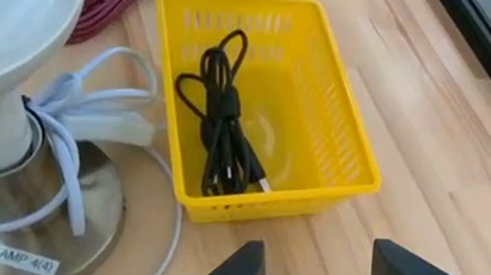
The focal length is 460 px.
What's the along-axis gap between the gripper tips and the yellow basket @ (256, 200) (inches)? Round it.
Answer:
Estimated 5 in.
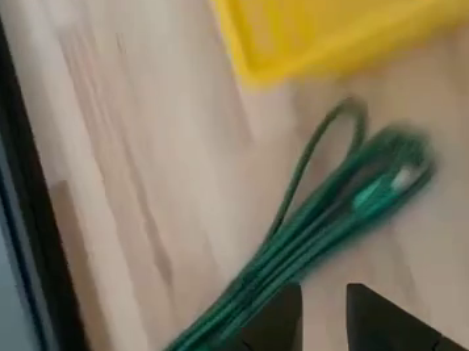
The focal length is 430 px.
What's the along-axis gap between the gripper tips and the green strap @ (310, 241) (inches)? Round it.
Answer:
Estimated 3 in.
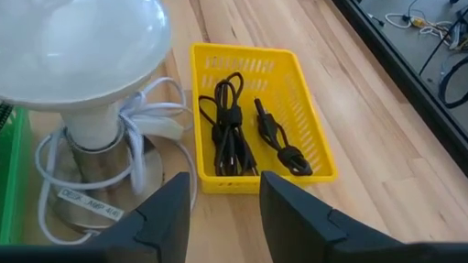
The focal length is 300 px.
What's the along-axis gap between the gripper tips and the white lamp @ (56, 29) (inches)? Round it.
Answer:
Estimated 1 in.
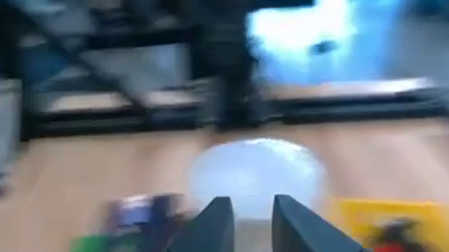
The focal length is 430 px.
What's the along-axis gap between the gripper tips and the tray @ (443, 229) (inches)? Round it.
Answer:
Estimated 10 in.
